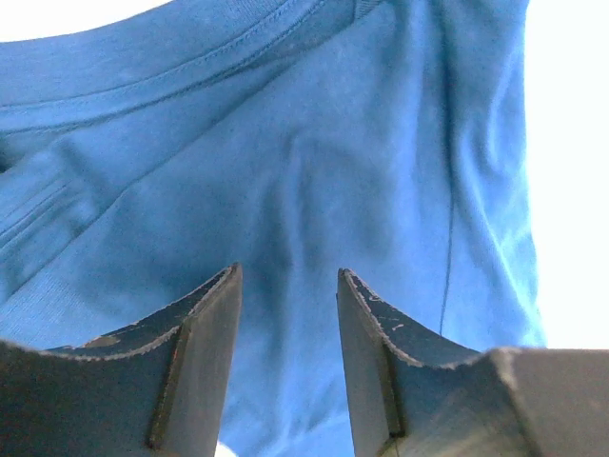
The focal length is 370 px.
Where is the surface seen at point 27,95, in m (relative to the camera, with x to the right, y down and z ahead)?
(-0.084, -0.041, 0.112)

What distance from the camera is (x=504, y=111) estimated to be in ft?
0.527

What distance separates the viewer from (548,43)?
0.175 meters

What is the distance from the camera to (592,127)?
0.209 metres

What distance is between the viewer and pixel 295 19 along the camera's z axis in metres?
0.130

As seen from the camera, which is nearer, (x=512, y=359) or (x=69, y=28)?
(x=512, y=359)

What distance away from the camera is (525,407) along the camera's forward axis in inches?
1.21

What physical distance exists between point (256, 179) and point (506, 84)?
111 millimetres

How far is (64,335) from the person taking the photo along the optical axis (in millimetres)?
132

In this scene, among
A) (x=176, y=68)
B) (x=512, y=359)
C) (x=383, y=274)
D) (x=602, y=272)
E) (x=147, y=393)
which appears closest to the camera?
(x=512, y=359)

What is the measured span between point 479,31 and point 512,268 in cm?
12.6

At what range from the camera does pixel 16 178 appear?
0.389 ft

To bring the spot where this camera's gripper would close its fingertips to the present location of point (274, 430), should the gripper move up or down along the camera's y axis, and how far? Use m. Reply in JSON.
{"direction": "down", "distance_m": 0.097}

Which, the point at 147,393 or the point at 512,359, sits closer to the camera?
the point at 512,359

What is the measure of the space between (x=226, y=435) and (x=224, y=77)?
180mm

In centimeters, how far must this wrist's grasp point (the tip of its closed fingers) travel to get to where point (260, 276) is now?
2.0

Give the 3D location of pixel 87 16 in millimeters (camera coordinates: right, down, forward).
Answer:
(-64, -63, 109)

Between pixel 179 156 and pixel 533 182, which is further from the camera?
pixel 533 182

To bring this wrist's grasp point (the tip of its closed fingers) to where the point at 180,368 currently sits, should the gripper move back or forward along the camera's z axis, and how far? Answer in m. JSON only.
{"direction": "back", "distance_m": 0.071}

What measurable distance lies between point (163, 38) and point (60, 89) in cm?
3.6

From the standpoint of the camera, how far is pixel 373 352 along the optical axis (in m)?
0.075

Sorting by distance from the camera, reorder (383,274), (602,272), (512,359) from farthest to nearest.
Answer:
(602,272)
(383,274)
(512,359)

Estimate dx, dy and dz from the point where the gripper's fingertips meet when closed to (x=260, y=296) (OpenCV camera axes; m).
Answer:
(-0.014, 0.012, 0.020)

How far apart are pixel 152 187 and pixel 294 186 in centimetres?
5.6

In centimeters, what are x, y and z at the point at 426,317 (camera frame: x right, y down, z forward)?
(7.1, 5.0, 21.4)

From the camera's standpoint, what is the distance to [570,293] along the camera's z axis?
0.275 m

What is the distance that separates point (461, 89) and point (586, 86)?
0.093m
